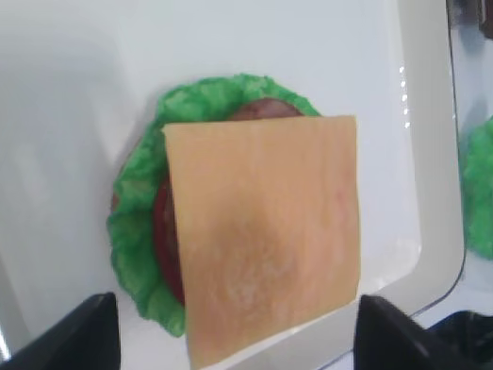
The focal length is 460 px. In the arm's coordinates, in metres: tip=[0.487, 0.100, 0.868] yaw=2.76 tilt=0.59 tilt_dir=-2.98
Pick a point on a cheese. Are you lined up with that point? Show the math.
Cheese: at (262, 237)
Where the gripper would land: (182, 282)
Error right in the picture ~ 0.032 m
Error up in the picture ~ 0.012 m
Picture right, in the arm's axes = (cos(yaw), sin(yaw)) = (cos(2.76), sin(2.76)) = (-0.928, 0.372)
Picture up, in the arm's axes = (-sin(yaw), cos(yaw)) = (-0.372, -0.928)
Move = error right * picture right + error up * picture up = 0.032 * (-0.928, 0.372) + 0.012 * (-0.372, -0.928) = (-0.034, 0.001) m
Target = tip + move = (0.487, 0.100) + (-0.034, 0.001) = (0.453, 0.101) m
Distance to move = sqrt((-0.034)**2 + 0.001**2) = 0.034 m
Lined up (within 0.02 m)? 0.034 >= 0.02, so no
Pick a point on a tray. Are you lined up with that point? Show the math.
Tray: at (37, 312)
Where the gripper would land: (182, 282)
Error right in the picture ~ -0.038 m
Error up in the picture ~ -0.018 m
Picture right, in the arm's axes = (cos(yaw), sin(yaw)) = (cos(2.76), sin(2.76)) = (-0.928, 0.372)
Picture up, in the arm's axes = (-sin(yaw), cos(yaw)) = (-0.372, -0.928)
Move = error right * picture right + error up * picture up = -0.038 * (-0.928, 0.372) + (-0.018) * (-0.372, -0.928) = (0.042, 0.003) m
Target = tip + move = (0.487, 0.100) + (0.042, 0.003) = (0.529, 0.103) m
Distance to move = sqrt(0.042**2 + 0.003**2) = 0.042 m
Lined up (within 0.02 m)? 0.042 >= 0.02, so no
